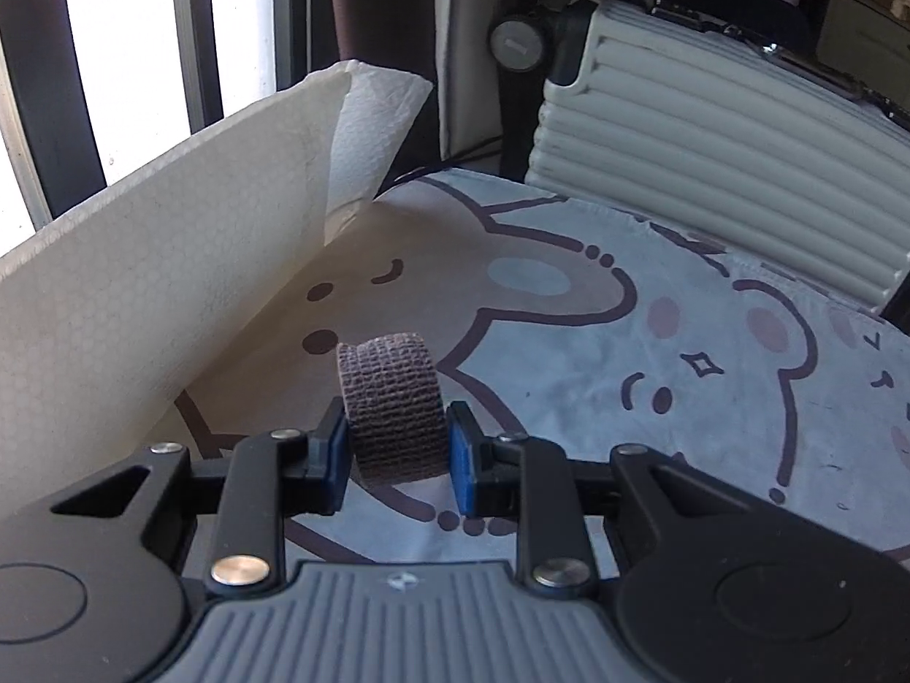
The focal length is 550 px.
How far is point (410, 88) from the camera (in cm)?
39.7
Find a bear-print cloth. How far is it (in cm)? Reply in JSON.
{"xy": [591, 327], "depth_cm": 39.2}
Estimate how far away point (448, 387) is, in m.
0.345
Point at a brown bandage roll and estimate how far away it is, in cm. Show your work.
Pixel: (388, 377)
Endpoints: (380, 337), (408, 481)
Apparent size = √((408 − 380)² + (481 − 337)²) = 147 px
Physical size ≈ 3.9 cm
Distance from the camera = focal length × physical size / apparent size = 550 × 3.9 / 147 = 14.6 cm
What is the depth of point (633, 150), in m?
0.460
